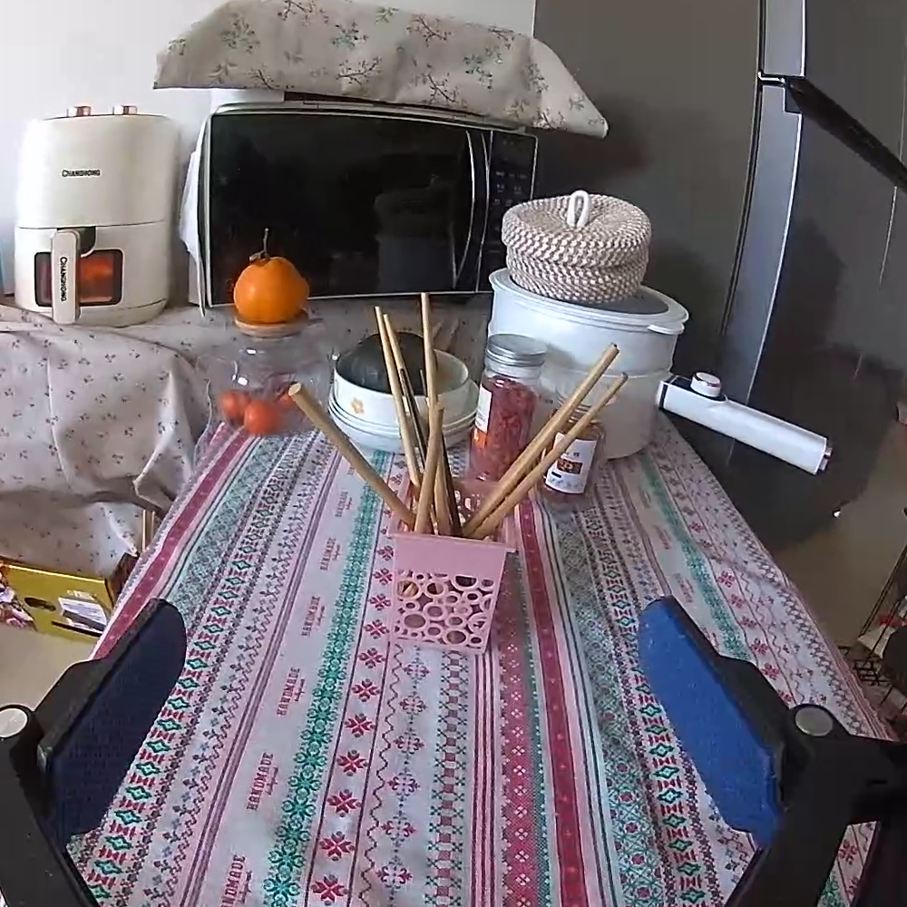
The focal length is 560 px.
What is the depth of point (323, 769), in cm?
28.6
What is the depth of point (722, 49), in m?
0.538
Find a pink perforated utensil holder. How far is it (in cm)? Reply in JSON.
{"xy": [445, 594], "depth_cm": 35.5}
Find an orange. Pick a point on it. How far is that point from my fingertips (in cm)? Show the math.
Where the fingertips would meet: pixel (414, 596), depth: about 13.1 cm
Orange: pixel (269, 288), depth: about 55.8 cm
Forward = object depth - fingertip depth = 55.8 - 13.1 = 42.7 cm
Right of the fingertips: about -15.2 cm
Down from the fingertips: about -20.4 cm
Distance = sqrt(forward^2 + right^2 + down^2) = sqrt(42.7^2 + (-15.2)^2 + (-20.4)^2) = 49.7 cm
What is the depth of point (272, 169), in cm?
59.8
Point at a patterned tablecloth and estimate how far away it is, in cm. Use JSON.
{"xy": [380, 765], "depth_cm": 29.3}
